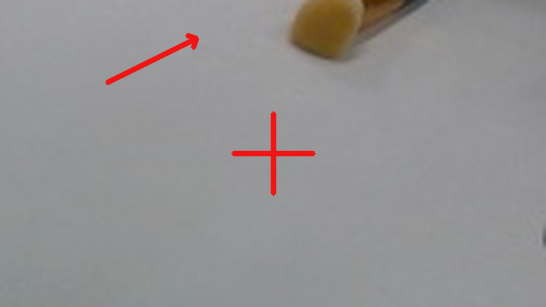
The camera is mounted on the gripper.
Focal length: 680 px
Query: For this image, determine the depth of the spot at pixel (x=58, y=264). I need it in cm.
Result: 19.8 cm
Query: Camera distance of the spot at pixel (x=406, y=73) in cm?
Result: 32.8 cm
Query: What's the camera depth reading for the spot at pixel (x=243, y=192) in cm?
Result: 24.1 cm
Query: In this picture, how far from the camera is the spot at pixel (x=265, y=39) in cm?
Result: 33.3 cm
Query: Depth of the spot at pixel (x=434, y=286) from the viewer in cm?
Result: 22.3 cm
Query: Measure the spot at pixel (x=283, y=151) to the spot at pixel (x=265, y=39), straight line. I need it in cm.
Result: 8.9 cm
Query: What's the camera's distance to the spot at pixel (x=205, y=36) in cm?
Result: 32.5 cm
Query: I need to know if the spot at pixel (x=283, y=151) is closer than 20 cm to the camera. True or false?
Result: False
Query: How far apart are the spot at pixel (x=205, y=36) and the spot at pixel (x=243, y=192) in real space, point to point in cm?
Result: 11.2 cm
